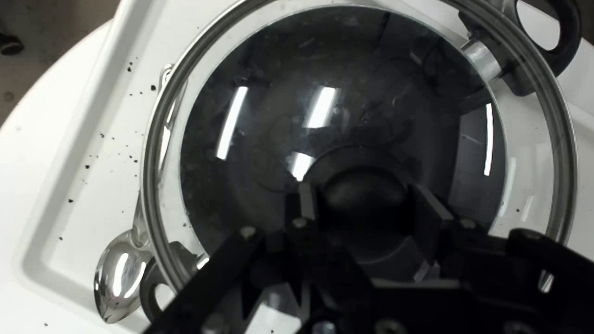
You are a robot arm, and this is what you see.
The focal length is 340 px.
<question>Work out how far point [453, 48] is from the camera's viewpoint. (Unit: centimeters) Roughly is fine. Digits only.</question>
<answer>19</answer>
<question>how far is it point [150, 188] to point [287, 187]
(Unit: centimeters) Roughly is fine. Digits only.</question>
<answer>8</answer>
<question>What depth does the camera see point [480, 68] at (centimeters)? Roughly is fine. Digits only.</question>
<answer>19</answer>
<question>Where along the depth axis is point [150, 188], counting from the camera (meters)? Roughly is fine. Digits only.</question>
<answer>0.21</answer>
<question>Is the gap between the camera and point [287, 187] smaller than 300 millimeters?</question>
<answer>yes</answer>
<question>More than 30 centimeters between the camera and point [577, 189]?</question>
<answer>no</answer>
